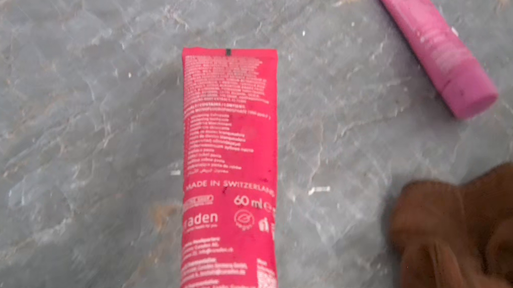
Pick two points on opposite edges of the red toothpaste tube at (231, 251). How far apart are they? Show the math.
True size ≈ 2.6 cm
Endpoints: (182, 251), (274, 251)
Size in the image = 274 − 182 = 92 px
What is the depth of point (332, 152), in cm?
23.1
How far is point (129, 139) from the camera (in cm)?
20.8
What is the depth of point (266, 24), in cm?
26.1
